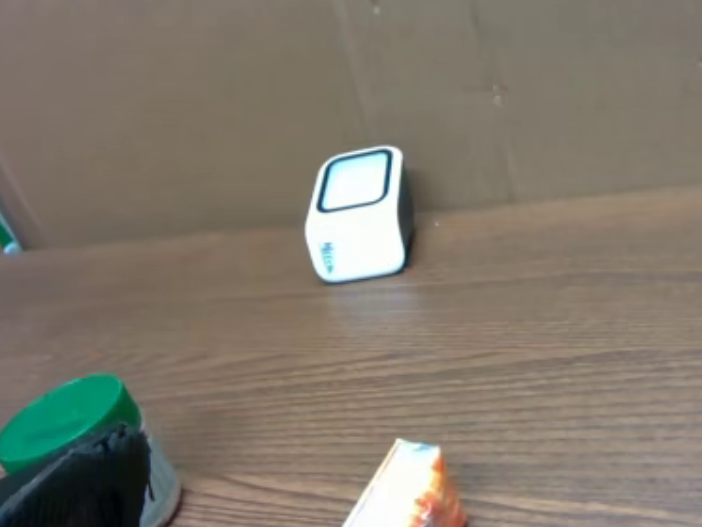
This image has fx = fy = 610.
Prompt: Distance from the end of the fingers to the jar, please.
Response: 0.309 m

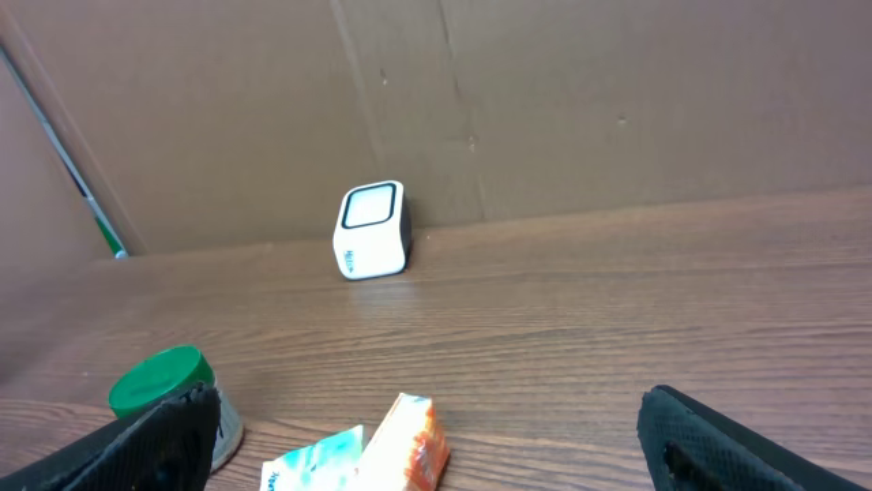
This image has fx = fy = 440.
Prompt: Distance from the end of the fingers to the soft green-and-teal Kleenex tissue pack, please.
Response: 0.228 m

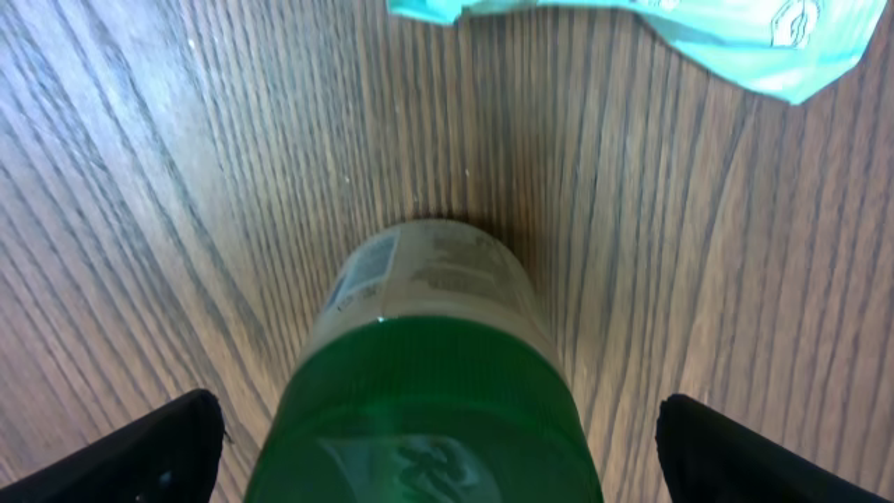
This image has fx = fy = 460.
Prompt: Distance from the end of the fingers to the small packet, please.
Response: 0.135 m

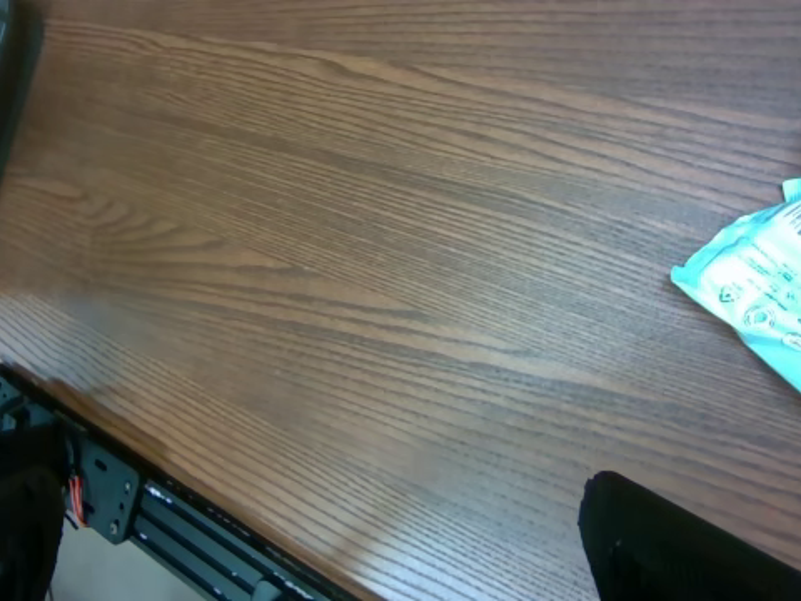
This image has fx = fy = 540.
Prompt: Distance from the end of the fingers to the small packet, please.
Response: 0.278 m

